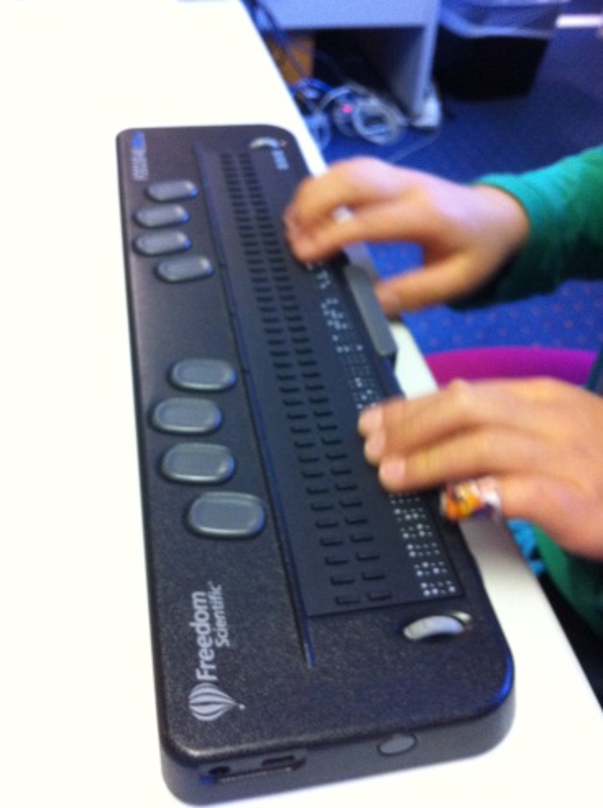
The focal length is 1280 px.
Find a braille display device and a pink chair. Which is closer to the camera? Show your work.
Braille display device: pixel (281, 495), depth ≈ 44.9 cm
Pink chair: pixel (511, 363), depth ≈ 69.4 cm
Comparison: 44.9 < 69.4
Closer: braille display device
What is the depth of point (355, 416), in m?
0.48
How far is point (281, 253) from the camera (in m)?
0.56
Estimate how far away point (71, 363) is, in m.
0.52
